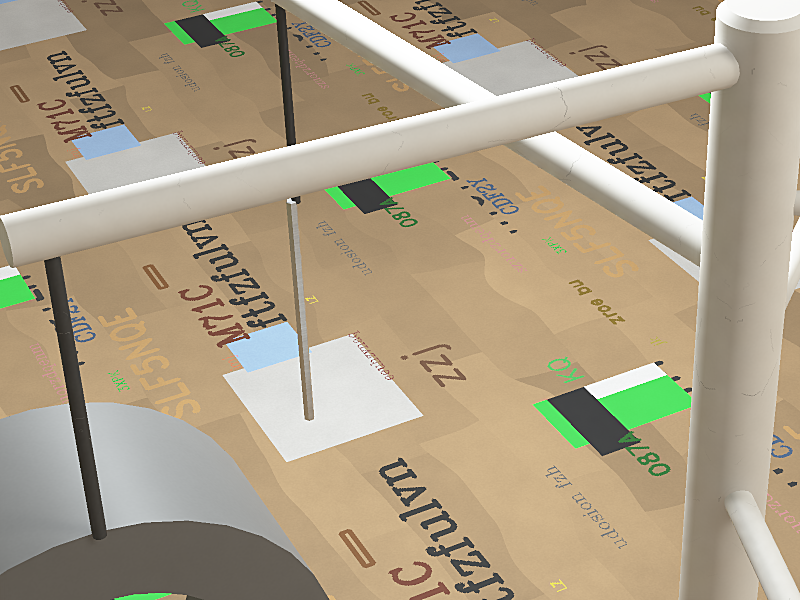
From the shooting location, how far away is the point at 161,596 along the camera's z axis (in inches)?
24.47

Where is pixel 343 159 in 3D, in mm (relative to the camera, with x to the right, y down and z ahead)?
(-11, -27, 348)

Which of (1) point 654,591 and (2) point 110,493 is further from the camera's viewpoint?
(1) point 654,591

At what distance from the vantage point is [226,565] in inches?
15.50

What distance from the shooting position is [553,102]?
0.36 m

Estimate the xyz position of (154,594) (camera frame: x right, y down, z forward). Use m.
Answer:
(-0.085, 0.102, 0.623)

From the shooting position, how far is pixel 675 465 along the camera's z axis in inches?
26.39

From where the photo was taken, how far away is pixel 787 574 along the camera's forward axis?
1.365 ft

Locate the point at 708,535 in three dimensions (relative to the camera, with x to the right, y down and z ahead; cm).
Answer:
(7.8, 5.9, 45.2)

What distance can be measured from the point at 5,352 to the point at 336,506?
0.18 meters

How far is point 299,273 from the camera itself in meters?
0.56

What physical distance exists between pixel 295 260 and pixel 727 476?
170mm

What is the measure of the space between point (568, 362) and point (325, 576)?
0.15 metres

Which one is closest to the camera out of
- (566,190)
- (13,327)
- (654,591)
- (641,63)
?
(641,63)

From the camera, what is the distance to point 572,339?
741 millimetres

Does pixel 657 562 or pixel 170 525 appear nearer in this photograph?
pixel 170 525

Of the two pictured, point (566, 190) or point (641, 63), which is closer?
point (641, 63)

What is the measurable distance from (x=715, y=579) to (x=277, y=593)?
12.1 centimetres

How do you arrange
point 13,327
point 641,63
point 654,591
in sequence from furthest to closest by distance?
point 13,327, point 654,591, point 641,63

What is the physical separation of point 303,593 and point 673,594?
23.6cm

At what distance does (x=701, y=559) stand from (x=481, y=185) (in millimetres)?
411

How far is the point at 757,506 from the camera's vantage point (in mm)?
439

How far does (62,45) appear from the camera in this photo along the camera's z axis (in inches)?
39.15
